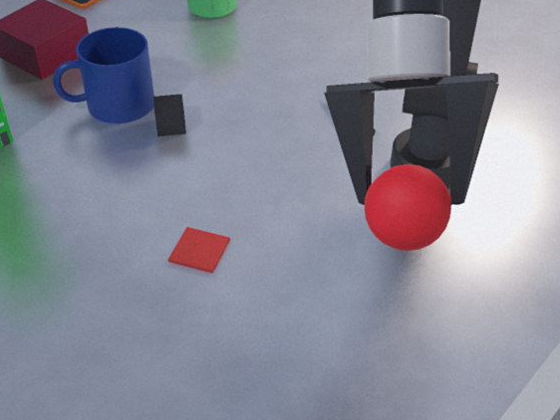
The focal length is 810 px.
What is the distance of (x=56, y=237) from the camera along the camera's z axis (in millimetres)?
916

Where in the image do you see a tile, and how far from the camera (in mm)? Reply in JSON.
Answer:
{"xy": [199, 250], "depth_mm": 897}

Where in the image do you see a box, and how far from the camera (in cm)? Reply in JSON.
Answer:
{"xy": [39, 37], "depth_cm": 111.2}

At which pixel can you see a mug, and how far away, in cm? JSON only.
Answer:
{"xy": [112, 84], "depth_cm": 102.0}

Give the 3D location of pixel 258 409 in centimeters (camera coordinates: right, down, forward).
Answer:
(-2.0, 18.7, 75.8)

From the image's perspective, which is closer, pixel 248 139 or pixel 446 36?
pixel 446 36

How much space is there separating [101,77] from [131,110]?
2.51 inches

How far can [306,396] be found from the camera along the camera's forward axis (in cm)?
76.9

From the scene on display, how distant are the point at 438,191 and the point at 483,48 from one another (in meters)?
0.686

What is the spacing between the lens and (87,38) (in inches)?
41.37

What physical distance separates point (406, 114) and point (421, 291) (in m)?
0.306

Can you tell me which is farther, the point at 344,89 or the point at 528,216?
the point at 528,216

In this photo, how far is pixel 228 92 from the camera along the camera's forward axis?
1.115 meters

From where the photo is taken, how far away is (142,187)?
0.976 meters

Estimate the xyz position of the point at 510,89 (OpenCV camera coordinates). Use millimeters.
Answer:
(319, -168, 1124)

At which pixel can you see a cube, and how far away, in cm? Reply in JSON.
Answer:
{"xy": [169, 114], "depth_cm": 102.4}

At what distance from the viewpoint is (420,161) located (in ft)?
3.148

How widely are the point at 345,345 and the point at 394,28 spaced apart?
35.8 cm

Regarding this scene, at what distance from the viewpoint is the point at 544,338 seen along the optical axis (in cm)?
81.9

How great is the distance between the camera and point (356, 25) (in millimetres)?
1240

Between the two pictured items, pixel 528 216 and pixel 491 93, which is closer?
pixel 491 93
